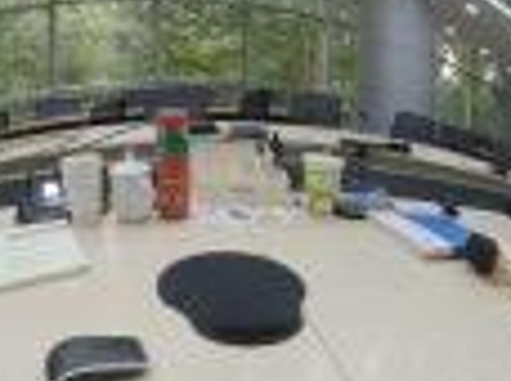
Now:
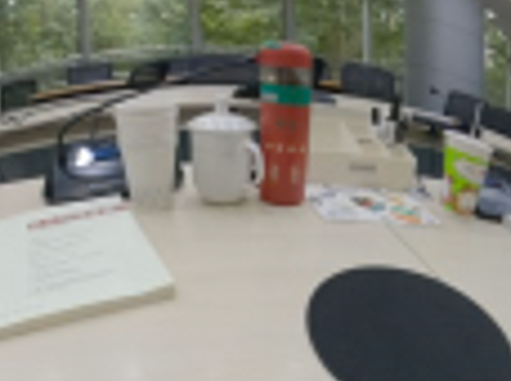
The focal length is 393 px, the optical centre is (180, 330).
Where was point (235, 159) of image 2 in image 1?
[137, 192]
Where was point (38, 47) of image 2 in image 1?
[11, 76]
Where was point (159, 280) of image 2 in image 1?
[78, 262]
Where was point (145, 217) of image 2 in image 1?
[80, 231]
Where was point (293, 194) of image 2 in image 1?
[180, 213]
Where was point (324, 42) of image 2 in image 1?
[289, 68]
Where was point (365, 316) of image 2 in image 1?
[195, 276]
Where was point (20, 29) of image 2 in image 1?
out of view
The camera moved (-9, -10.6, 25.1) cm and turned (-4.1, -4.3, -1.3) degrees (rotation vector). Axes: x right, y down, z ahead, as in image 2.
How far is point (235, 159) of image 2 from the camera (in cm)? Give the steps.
Match in image 1: (137, 192)
Lens distortion: too large to triangulate
Depth ≈ 45.2 cm
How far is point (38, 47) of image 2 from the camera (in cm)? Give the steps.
Match in image 1: (11, 76)
Lens distortion: too large to triangulate
Depth ≈ 367.8 cm
